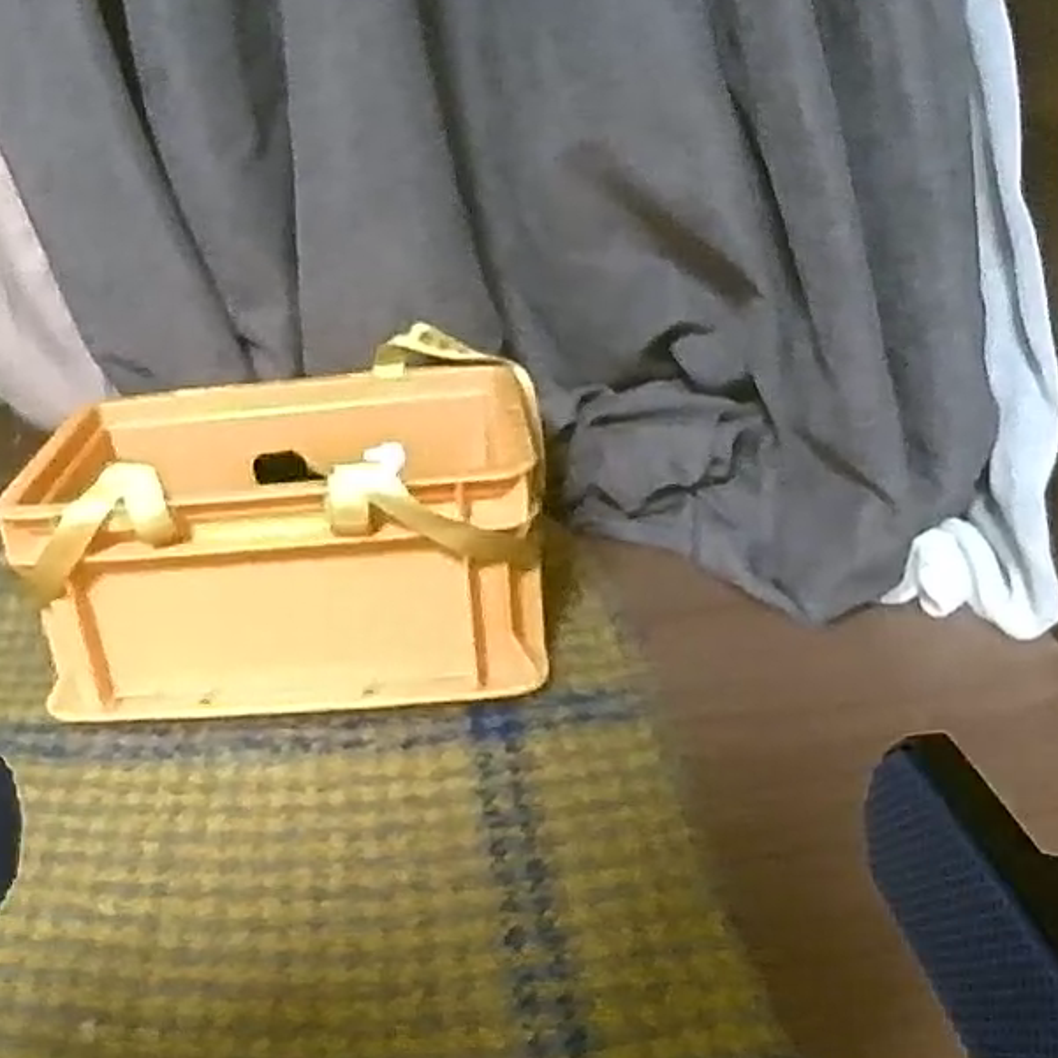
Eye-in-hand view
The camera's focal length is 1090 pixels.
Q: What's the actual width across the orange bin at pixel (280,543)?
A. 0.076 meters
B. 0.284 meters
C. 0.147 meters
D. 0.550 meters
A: B.
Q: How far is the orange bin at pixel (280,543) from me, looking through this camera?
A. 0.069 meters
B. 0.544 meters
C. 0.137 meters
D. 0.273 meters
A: B.
